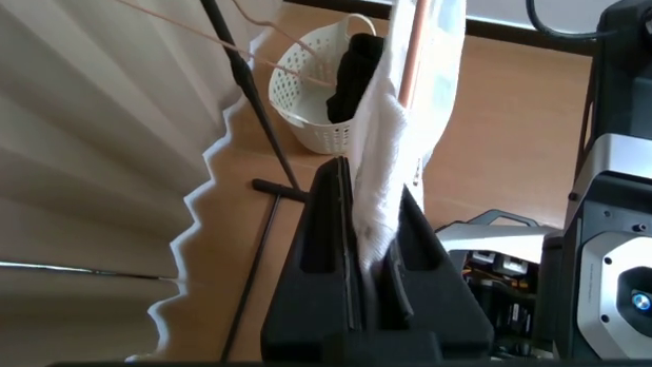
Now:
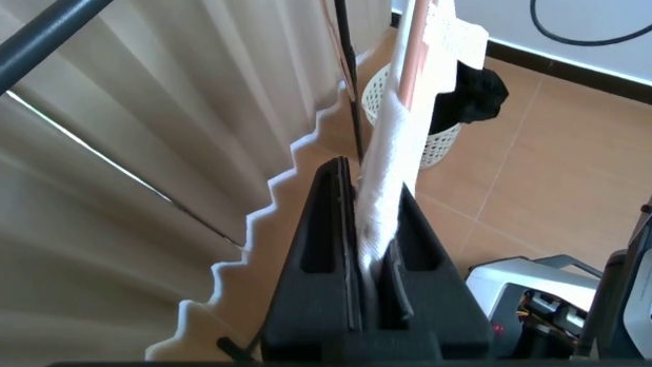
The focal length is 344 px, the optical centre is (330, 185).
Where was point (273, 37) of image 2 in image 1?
[147, 46]
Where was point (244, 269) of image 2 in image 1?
[186, 300]
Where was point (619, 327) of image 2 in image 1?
[575, 330]
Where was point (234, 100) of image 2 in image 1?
[118, 131]
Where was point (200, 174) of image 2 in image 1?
[101, 224]
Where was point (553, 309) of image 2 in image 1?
[491, 260]
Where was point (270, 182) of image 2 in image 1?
[186, 200]
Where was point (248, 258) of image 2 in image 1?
[186, 288]
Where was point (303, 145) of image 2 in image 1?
[218, 150]
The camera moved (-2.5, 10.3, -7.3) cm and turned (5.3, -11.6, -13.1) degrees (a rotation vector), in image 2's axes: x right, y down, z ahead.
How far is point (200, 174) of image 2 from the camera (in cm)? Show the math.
In image 1: (101, 224)
Lens distortion: small
Corrected for the turn = (101, 224) rotated by (-5.3, 11.6, 13.1) degrees = (183, 210)
Parallax in y = 210 - 174 = 36 px
Pixels from centre = 210 - 185 = 25 px
Depth = (focal length * move down - pixels from centre * move ahead) / parallax = (344 * 10.3 - 25 * (-7.3)) / 36 = (3543.2 - (-182.5)) / 36 = 3725.7 / 36 = 103.5 cm
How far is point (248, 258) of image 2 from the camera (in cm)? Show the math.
In image 1: (186, 288)
Lens distortion: small
Corrected for the turn = (186, 288) rotated by (-5.3, 11.6, 13.1) degrees = (237, 289)
Parallax in y = 289 - 258 = 31 px
Pixels from centre = 289 - 185 = 104 px
Depth = (focal length * move down - pixels from centre * move ahead) / parallax = (344 * 10.3 - 104 * (-7.3)) / 31 = (3543.2 - (-759.2)) / 31 = 4302.4 / 31 = 138.8 cm
